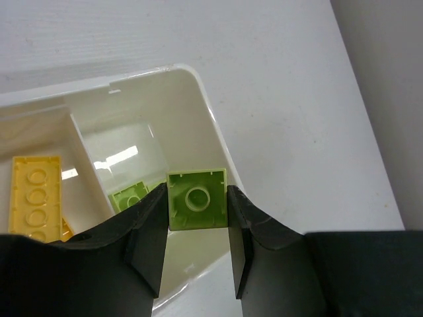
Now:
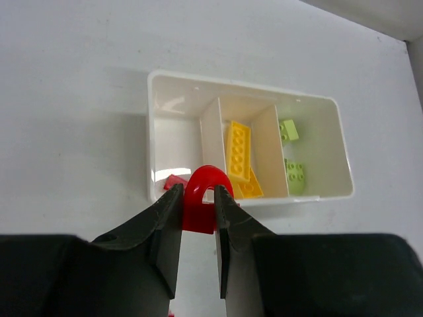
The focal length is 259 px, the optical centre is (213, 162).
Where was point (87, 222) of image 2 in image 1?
out of view
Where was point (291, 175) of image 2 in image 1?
hidden
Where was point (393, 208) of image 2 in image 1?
[323, 169]
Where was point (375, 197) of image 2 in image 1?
[300, 166]
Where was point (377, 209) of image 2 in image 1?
[304, 181]
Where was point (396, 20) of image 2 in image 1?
out of view
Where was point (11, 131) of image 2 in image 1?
out of view
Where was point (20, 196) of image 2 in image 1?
out of view
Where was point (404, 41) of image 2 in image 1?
out of view
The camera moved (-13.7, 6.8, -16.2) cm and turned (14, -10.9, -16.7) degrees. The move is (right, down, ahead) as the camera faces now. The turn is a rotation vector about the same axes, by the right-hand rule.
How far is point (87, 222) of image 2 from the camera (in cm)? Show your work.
In image 1: out of view, so can't triangulate
Depth by eye ≈ 28.8 cm
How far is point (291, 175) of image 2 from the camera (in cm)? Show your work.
In image 1: hidden, so can't triangulate
Depth by eye ≈ 38.5 cm
